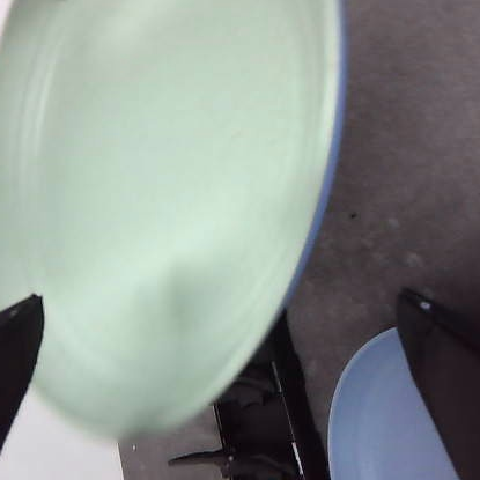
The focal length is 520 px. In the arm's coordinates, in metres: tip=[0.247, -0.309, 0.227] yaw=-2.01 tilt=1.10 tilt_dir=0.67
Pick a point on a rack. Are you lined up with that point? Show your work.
Rack: pixel (248, 440)
Where the gripper would land if it went straight down: (266, 305)
Offset right in the picture ≈ -0.263 m
Offset up in the picture ≈ -0.157 m
Picture right, in the arm's axes = (cos(yaw), sin(yaw)) = (cos(-2.01), sin(-2.01)) = (-0.425, -0.905)
Picture up, in the arm's axes = (-sin(yaw), cos(yaw)) = (0.905, -0.425)
Move = offset right × picture right + offset up × picture up = -0.263 × (-0.425, -0.905) + (-0.157) × (0.905, -0.425) = (-0.030, 0.305) m
Target = tip + move = (0.247, -0.309) + (-0.030, 0.305) = (0.217, -0.004) m
Distance to move = √((-0.030)² + 0.305²) = 0.306 m
Lined up (within 0.02 m)? 0.306 ≥ 0.02, so no
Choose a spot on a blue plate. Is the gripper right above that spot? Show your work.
Blue plate: pixel (386, 418)
Where the gripper would land if it went straight down: (266, 305)
Offset right in the picture ≈ -0.139 m (as if seen from straight overhead; perspective puts the point's pixel right of the landing spot)
Offset up in the picture ≈ -0.106 m
Picture right, in the arm's axes = (cos(yaw), sin(yaw)) = (cos(-2.01), sin(-2.01)) = (-0.425, -0.905)
Picture up, in the arm's axes = (-sin(yaw), cos(yaw)) = (0.905, -0.425)
Move = offset right × picture right + offset up × picture up = -0.139 × (-0.425, -0.905) + (-0.106) × (0.905, -0.425) = (-0.037, 0.171) m
Target = tip + move = (0.247, -0.309) + (-0.037, 0.171) = (0.210, -0.138) m
Distance to move = √((-0.037)² + 0.171²) = 0.175 m
Lined up (within 0.02 m)? 0.175 ≥ 0.02, so no
